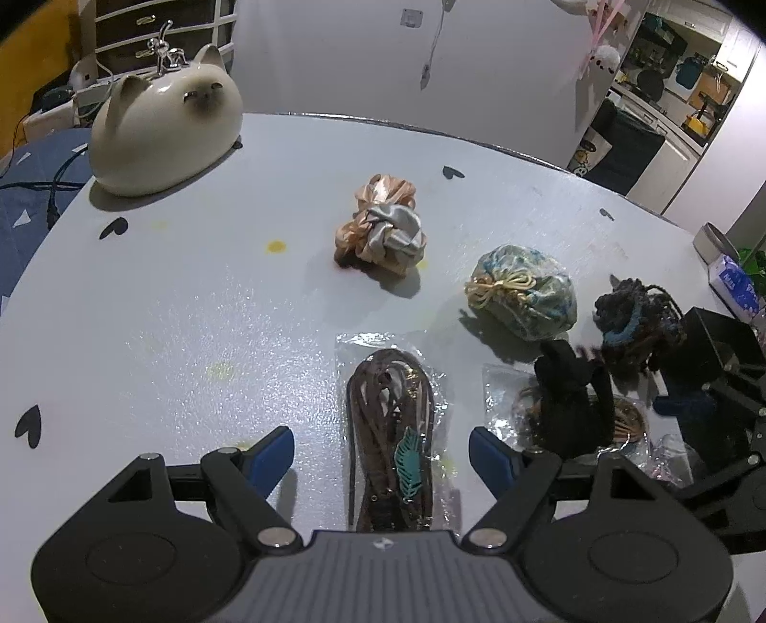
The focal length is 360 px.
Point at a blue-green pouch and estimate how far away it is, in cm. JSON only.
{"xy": [523, 293], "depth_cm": 21.6}
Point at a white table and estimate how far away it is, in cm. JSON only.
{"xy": [192, 312], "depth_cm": 21.3}
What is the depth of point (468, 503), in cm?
18.5
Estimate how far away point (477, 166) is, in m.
0.398
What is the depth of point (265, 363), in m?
0.206
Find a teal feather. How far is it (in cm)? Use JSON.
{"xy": [409, 465], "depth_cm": 17.0}
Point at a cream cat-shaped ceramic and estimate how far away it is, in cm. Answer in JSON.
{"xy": [163, 130], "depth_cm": 22.1}
